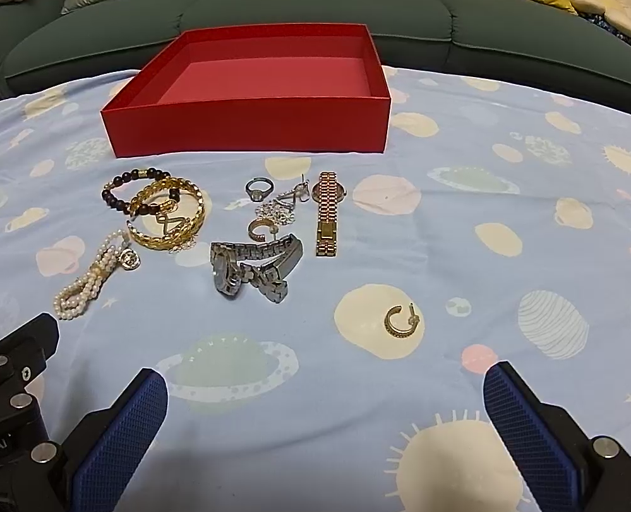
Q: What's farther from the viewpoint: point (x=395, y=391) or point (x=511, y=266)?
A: Point (x=511, y=266), I'd say.
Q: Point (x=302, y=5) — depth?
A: Close to 83.1 cm.
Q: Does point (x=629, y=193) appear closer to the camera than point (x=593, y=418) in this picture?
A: nope
